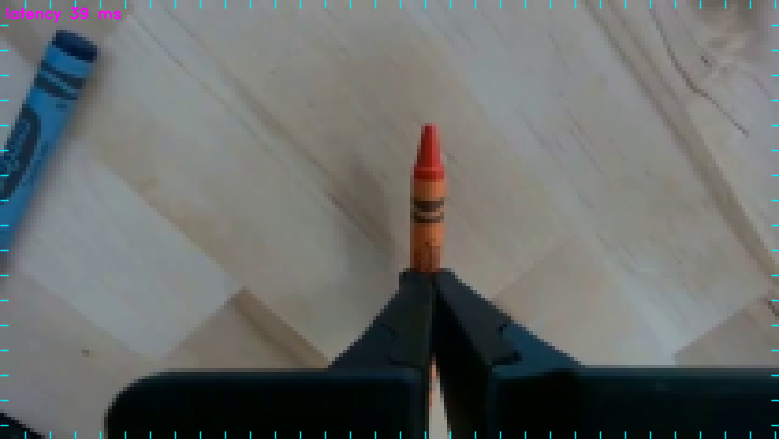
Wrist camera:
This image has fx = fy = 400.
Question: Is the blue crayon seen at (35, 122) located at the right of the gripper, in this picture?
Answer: no

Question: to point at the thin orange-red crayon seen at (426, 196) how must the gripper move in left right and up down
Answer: 0.3 cm to the left, 2.7 cm up

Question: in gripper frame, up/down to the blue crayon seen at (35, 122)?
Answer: 4.4 cm up

